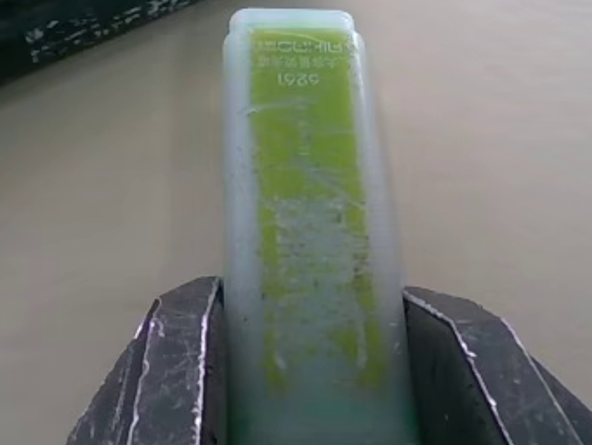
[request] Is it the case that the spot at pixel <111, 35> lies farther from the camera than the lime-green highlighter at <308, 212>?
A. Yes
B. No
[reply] A
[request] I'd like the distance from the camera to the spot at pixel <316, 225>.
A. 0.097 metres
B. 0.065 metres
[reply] A
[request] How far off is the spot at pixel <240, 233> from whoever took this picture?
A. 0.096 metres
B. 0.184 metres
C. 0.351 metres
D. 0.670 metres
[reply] A
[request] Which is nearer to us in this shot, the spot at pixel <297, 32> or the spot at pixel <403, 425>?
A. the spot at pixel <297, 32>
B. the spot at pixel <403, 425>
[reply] B
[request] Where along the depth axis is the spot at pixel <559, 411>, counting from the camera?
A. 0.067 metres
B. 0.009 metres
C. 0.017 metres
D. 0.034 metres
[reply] A
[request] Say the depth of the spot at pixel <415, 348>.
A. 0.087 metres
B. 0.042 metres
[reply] A
